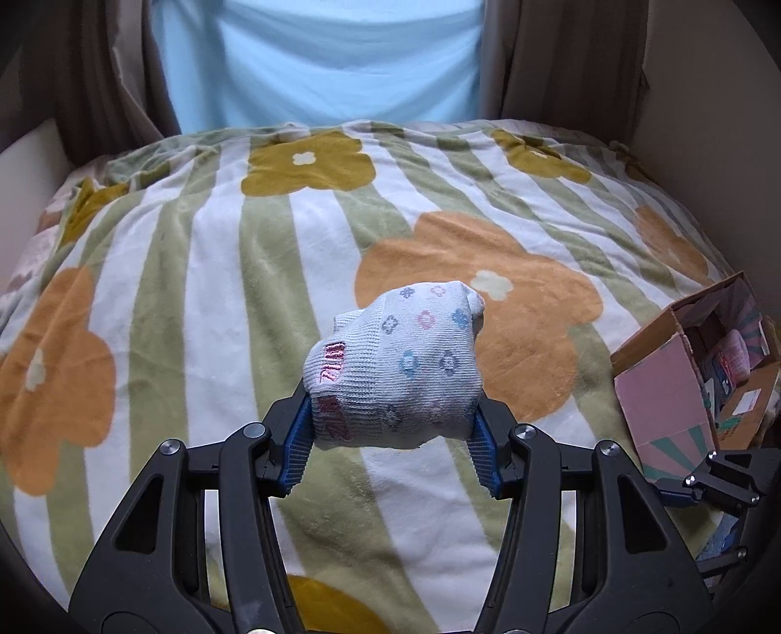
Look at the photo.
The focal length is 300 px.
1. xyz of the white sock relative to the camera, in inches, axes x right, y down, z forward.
(0.0, 0.9, 3.5)
